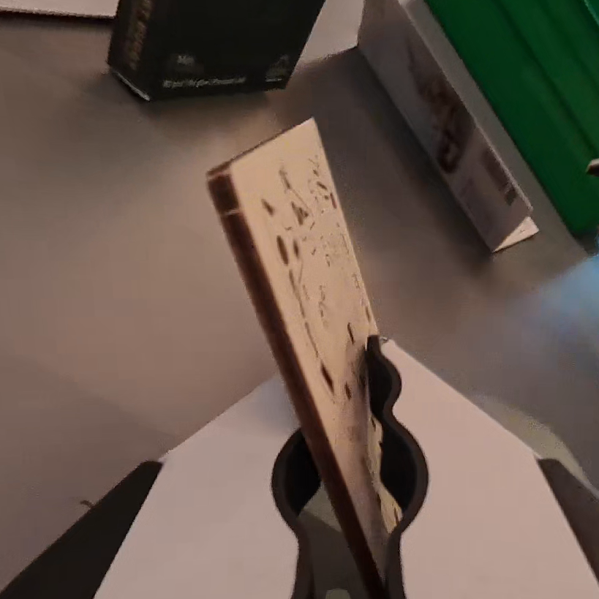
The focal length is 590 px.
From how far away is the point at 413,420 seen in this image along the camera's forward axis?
0.10 meters

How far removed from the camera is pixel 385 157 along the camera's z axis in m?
0.37

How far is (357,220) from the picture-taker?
0.31m

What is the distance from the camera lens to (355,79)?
1.313ft

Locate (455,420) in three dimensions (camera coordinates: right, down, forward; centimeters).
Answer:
(2.8, 2.2, 10.0)

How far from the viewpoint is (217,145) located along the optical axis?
0.894 feet

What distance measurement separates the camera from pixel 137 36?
0.785 ft

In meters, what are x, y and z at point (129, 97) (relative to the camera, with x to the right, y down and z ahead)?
(-0.063, -0.074, 0.255)

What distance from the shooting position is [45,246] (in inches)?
7.52

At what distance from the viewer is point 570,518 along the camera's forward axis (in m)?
0.08

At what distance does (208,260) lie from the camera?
23.0 cm

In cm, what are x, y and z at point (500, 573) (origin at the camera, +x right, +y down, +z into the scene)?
(2.6, 3.5, 6.8)
